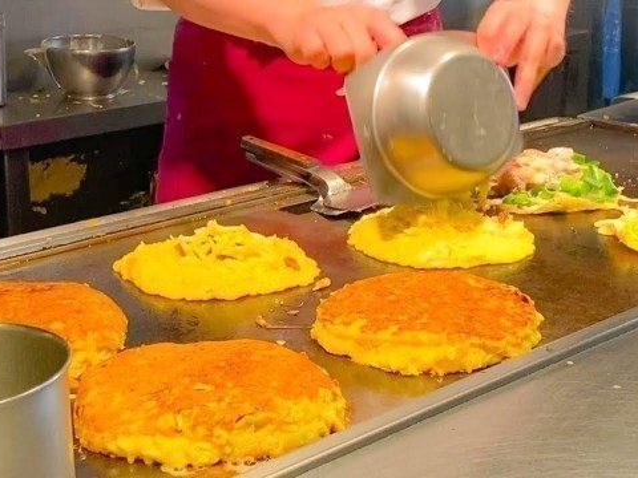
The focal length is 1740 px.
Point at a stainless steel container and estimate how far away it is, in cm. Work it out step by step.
Pixel: (432, 117)
Endpoints: (363, 162), (504, 72)
Apparent size = √((504 − 363)² + (162 − 72)²) = 167 px
Actual size ≈ 13.6 cm
Depth = focal length × actual size / apparent size = 1740 × 13.6 / 167 = 141.7 cm
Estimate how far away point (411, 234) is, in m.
1.73
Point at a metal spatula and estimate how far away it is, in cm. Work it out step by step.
Pixel: (310, 177)
Endpoints: (242, 140), (370, 207)
Apparent size = √((370 − 242)² + (207 − 140)²) = 144 px
Actual size ≈ 15.3 cm
Depth = focal length × actual size / apparent size = 1740 × 15.3 / 144 = 184.9 cm
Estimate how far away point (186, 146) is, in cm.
203.7
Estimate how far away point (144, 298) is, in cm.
160.4
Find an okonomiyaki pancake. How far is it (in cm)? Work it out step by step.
Pixel: (206, 404)
Endpoints: (73, 412), (342, 398)
Apparent size = √((342 − 73)² + (412 − 398)²) = 269 px
Actual size ≈ 21.0 cm
Depth = focal length × actual size / apparent size = 1740 × 21.0 / 269 = 135.8 cm
